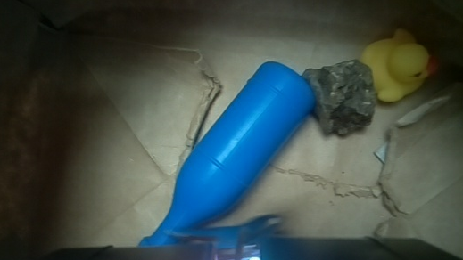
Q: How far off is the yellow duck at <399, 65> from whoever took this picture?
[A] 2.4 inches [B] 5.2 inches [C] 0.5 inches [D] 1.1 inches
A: B
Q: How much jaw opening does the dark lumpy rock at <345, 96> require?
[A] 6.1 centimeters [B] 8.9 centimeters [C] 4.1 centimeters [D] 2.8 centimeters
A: D
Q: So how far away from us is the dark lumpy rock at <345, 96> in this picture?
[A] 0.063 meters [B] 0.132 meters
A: B
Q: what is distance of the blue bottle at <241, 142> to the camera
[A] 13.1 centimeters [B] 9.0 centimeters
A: A
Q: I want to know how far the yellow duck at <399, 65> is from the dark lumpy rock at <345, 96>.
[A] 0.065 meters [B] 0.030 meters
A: B
